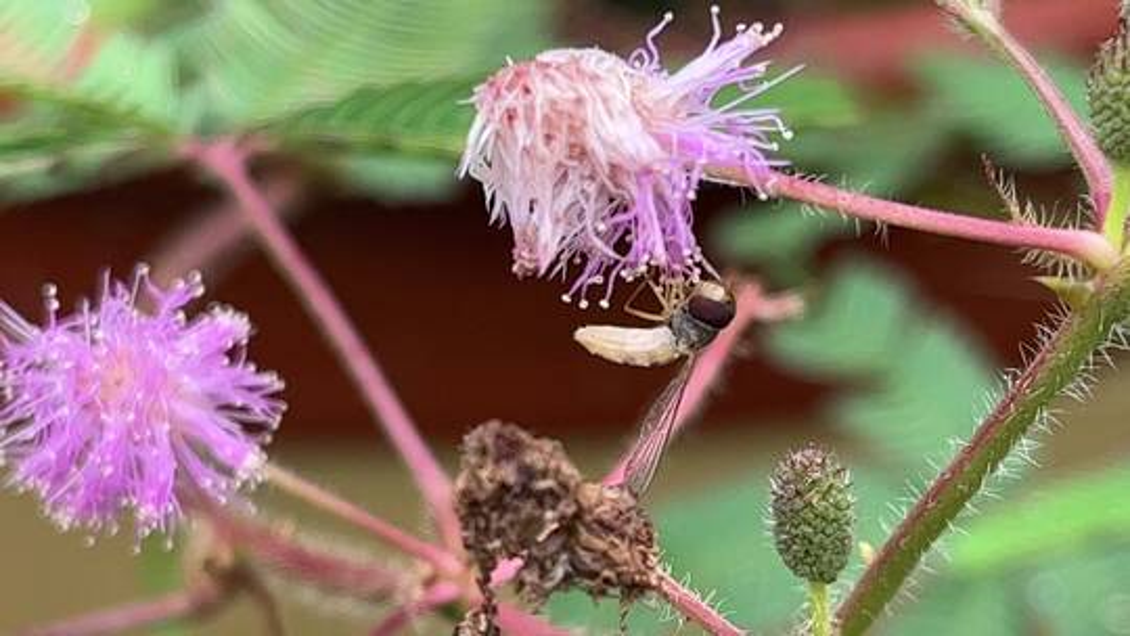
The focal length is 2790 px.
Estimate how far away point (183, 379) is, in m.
0.126
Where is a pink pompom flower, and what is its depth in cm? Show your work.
Pixel: (616, 153)
Opposite edges: (490, 212), (787, 74)
Size in the image = sqrt((787 - 490)^2 + (212 - 74)^2) = 327 px
True size: about 1.3 cm
Distance = focal length * true size / size in the image = 2790 * 1.3 / 327 = 11.1 cm
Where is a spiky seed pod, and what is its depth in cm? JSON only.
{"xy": [812, 513], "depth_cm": 11.1}
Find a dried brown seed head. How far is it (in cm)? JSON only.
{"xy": [551, 519], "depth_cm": 10.6}
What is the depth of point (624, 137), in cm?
11.2
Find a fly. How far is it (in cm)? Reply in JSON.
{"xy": [656, 350], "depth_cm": 11.5}
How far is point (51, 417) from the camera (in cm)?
12.4
